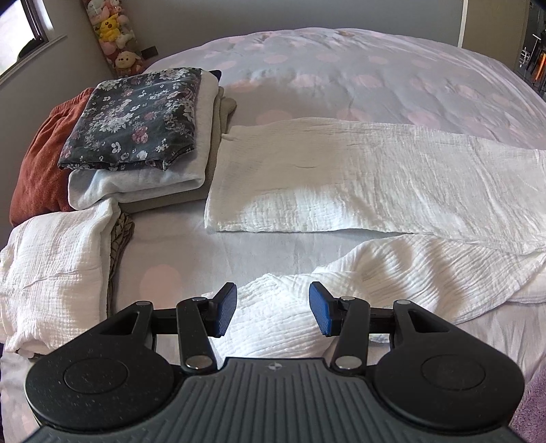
Q1. Is point (407,90) less than 900 mm from the camera?
a) Yes
b) No
A1. a)

Q2. What's the depth to point (240,139)?
a) 1521 mm
b) 793 mm
c) 413 mm
d) 215 mm
A2. c)

Q3. Depth estimate for the bedspread at (341,68), please.
a) 2087 mm
b) 1342 mm
c) 555 mm
d) 863 mm
A3. c)

Q4. Along the viewing direction, how far away is point (139,137)?
a) 292 mm
b) 177 mm
A4. a)

Q5. Tell me how far into the scene point (115,167) sits, measured from the camera.
a) 469 mm
b) 194 mm
c) 125 mm
d) 302 mm
A5. d)

Q6. Depth estimate for point (330,172), please.
a) 176 mm
b) 366 mm
A6. b)

